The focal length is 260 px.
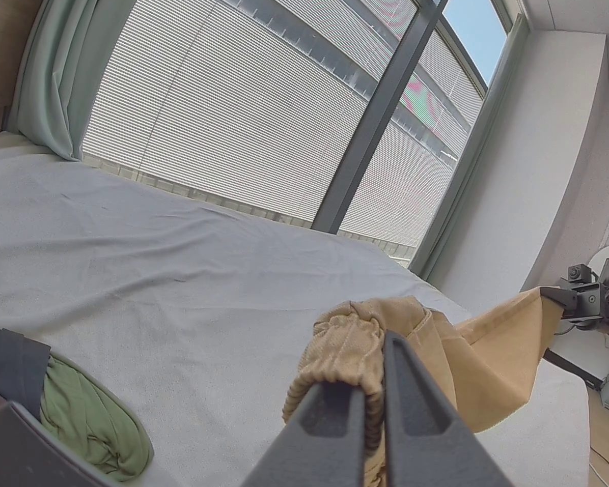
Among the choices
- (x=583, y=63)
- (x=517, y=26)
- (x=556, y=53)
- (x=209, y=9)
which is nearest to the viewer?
(x=209, y=9)

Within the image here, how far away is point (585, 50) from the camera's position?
3.419 feet

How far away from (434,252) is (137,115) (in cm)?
214.0

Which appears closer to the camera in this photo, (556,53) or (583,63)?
(583,63)

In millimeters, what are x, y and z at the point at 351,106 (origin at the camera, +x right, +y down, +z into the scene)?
(252, -797, 1396)

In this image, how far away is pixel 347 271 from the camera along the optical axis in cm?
106.6

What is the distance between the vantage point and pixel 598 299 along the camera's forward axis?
21.7cm

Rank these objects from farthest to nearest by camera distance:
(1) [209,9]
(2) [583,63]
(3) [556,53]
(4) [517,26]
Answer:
(4) [517,26], (3) [556,53], (2) [583,63], (1) [209,9]

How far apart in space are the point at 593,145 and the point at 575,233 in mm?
931

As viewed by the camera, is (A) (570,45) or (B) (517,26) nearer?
(A) (570,45)

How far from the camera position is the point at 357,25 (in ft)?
3.76

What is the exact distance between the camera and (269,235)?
1.10m

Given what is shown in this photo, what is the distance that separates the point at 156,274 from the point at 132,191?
487mm

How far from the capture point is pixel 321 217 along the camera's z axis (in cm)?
162.2

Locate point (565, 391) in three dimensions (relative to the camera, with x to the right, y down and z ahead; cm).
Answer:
(84.9, 57.8, 58.6)

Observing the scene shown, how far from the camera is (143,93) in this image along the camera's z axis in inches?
35.24

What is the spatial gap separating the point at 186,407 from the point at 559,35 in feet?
11.08

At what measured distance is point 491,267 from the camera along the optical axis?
1.73 meters

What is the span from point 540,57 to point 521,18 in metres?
0.47

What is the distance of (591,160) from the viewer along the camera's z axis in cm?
146.2

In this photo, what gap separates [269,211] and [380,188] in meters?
0.73

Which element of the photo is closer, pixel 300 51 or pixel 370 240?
pixel 300 51

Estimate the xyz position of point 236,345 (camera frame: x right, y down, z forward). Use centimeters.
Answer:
(-12.7, 18.4, 48.0)
